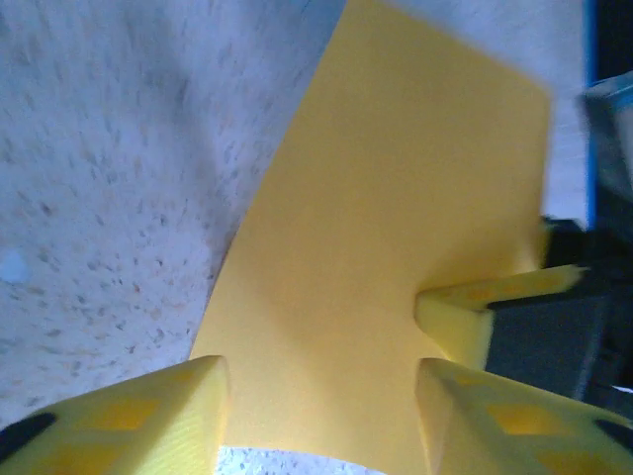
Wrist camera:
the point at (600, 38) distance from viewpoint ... 23.4 inches
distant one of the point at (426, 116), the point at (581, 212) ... the point at (581, 212)
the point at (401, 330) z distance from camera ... 6.9 inches
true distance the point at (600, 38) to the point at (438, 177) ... 25.2 inches
